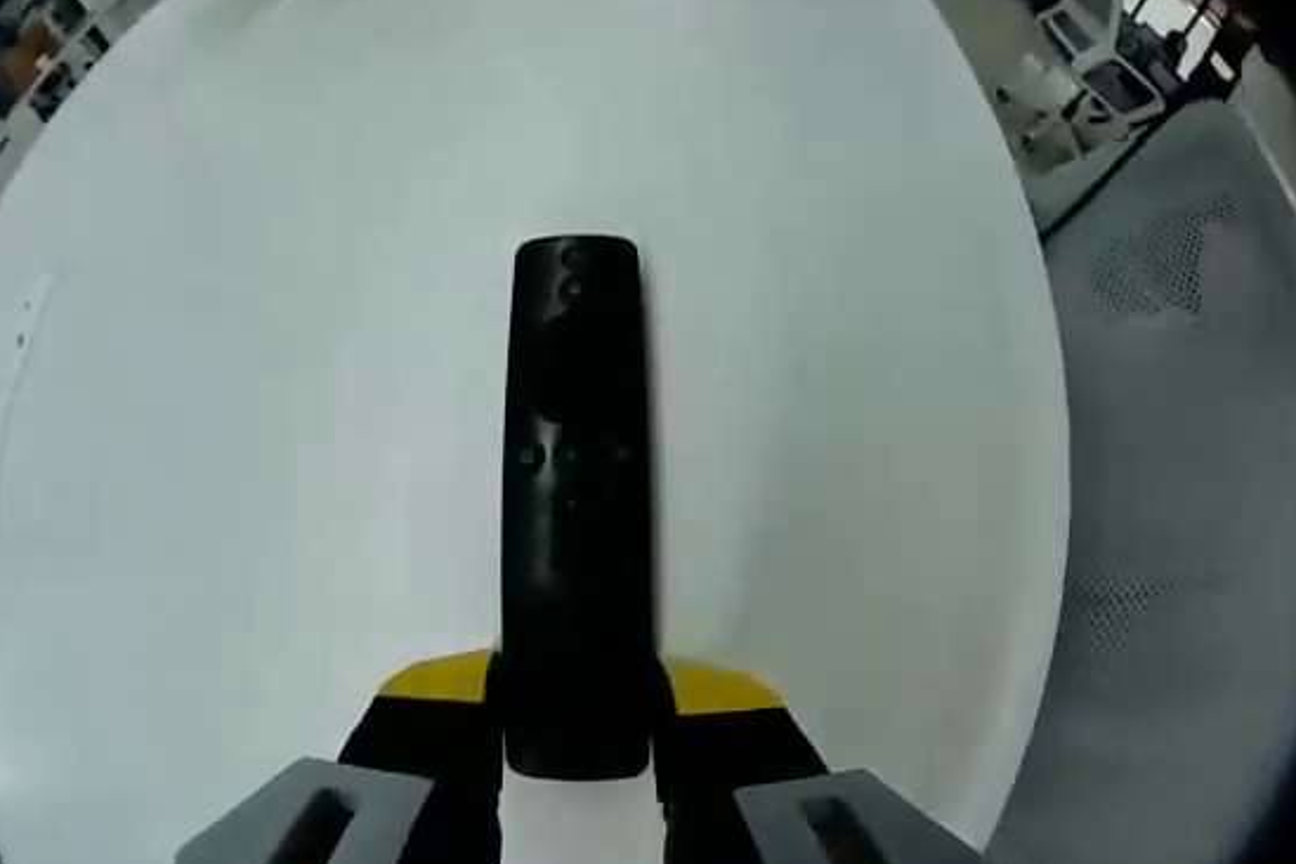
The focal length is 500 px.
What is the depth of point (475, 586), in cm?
13.0
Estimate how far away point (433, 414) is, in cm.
14.5
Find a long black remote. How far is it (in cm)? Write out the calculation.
Location: (574, 487)
Opposite edges: (503, 508), (652, 508)
Size in the image = 652 - 503 = 149 px
Actual size ~ 3.5 cm
Depth = focal length * actual size / size in the image = 500 * 3.5 / 149 = 11.7 cm
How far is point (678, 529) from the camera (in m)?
0.133
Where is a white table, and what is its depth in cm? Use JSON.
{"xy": [232, 345], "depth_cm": 15.6}
